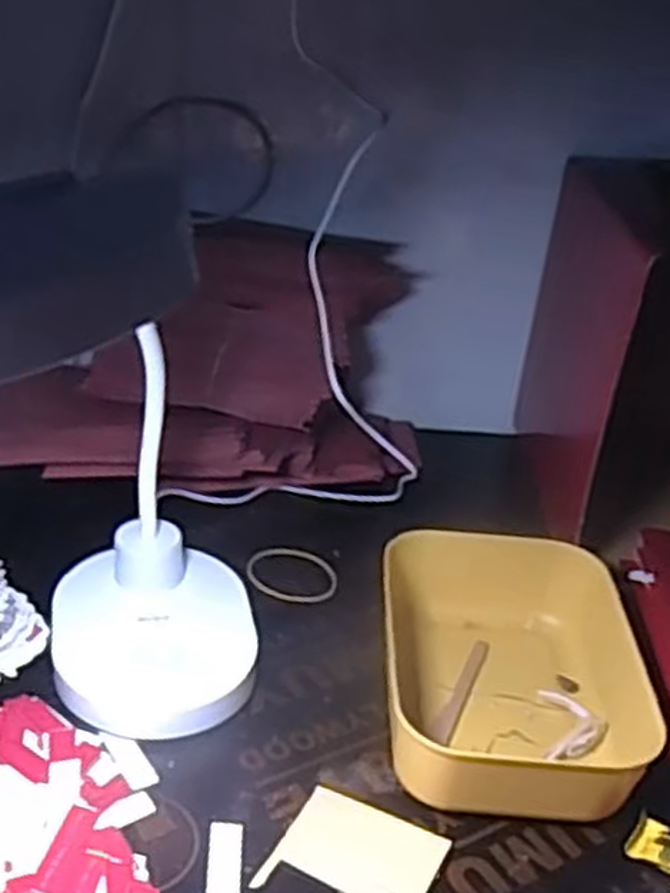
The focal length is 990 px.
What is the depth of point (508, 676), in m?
0.54
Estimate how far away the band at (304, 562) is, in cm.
68.6
